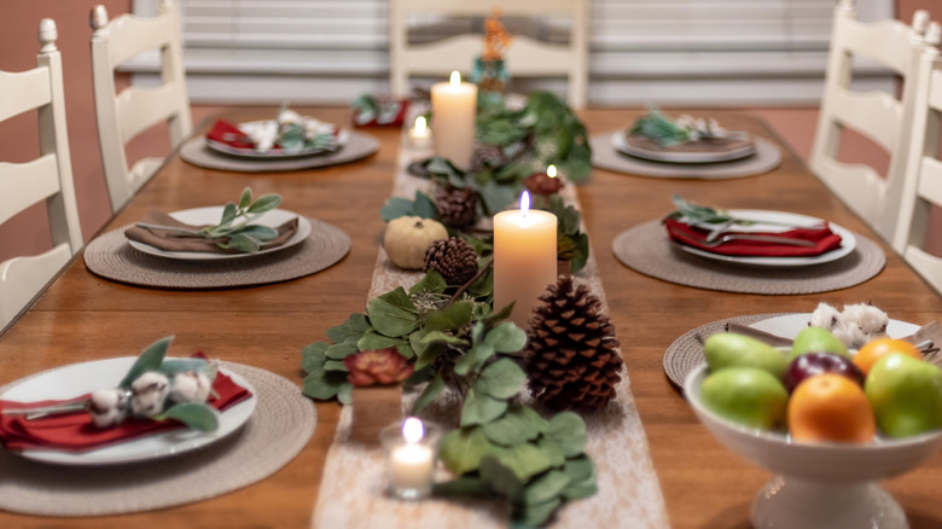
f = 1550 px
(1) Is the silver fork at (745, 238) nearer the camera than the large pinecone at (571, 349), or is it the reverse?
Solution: the large pinecone
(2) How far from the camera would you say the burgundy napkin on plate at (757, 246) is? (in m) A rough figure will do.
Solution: 2.1 m
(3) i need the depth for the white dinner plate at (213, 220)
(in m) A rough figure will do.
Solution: 2.3 m
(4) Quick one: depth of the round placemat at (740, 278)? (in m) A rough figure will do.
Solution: 2.1 m
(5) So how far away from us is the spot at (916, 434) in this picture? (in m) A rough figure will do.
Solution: 1.4 m
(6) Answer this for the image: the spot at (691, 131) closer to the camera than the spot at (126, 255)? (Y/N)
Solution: N
